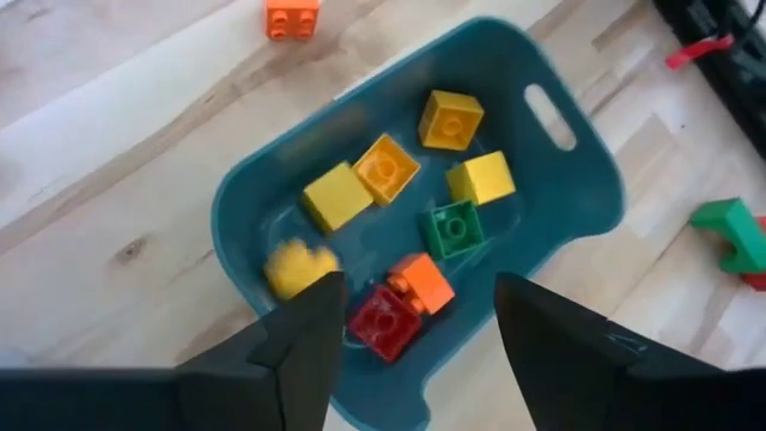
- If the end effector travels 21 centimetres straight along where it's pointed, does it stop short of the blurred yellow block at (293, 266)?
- No
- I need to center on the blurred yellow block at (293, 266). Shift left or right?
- Left
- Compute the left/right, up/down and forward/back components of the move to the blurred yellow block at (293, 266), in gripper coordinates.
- 5.9 centimetres left, 3.8 centimetres down and 8.7 centimetres forward
